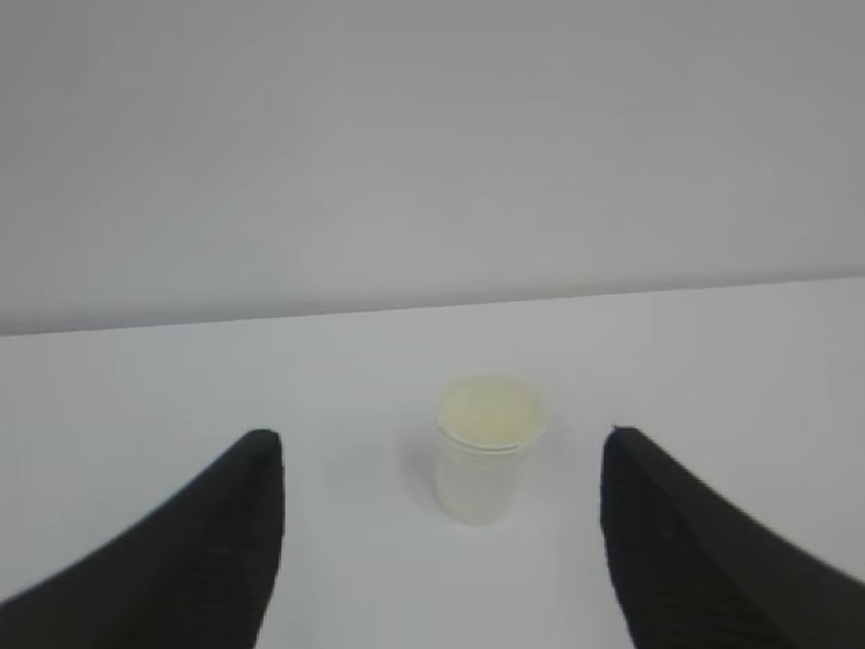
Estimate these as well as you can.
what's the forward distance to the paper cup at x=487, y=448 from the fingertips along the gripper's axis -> ~0.238 metres
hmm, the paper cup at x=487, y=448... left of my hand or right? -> right
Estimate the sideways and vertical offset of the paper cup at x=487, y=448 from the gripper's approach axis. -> right by 0.029 metres, down by 0.150 metres
